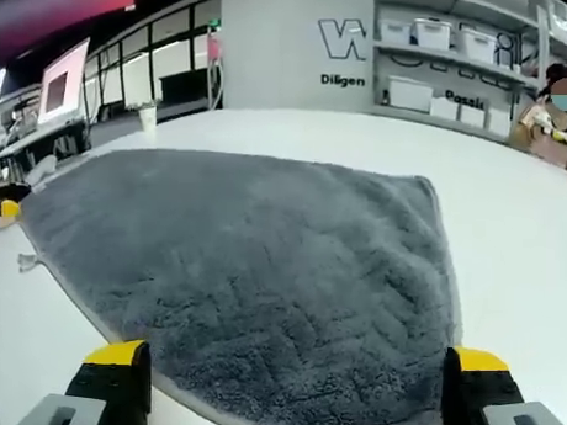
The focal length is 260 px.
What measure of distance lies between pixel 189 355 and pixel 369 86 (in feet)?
9.095

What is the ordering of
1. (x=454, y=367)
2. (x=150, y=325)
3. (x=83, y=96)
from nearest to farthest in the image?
(x=454, y=367), (x=150, y=325), (x=83, y=96)

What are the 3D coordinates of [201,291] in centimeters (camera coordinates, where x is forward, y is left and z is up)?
(15.7, 5.3, -5.0)

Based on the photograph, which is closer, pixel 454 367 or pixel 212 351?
pixel 454 367

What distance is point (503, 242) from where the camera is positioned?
0.650 ft

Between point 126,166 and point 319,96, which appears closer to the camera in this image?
point 126,166

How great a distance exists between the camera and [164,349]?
117mm

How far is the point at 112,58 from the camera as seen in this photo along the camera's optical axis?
4.068m

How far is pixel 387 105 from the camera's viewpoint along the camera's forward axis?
205.1 cm

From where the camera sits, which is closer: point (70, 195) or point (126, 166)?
point (70, 195)

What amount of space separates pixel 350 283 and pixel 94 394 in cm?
15.2

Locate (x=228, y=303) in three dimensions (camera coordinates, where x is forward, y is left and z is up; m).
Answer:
(0.149, 0.033, -0.055)

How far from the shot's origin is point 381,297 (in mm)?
147

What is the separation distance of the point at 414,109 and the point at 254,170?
2160 millimetres

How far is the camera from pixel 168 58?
142.69 inches

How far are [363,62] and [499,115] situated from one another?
4.693 feet

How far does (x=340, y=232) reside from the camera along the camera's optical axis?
0.214 metres

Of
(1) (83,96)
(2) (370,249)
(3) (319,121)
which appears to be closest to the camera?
(2) (370,249)

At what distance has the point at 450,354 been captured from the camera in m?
0.093

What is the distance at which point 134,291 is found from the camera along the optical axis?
156 millimetres

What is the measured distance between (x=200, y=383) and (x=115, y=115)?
3524mm

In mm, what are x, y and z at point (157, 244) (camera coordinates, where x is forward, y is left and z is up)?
(206, 109, -26)

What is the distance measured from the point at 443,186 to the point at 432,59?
242.8 centimetres
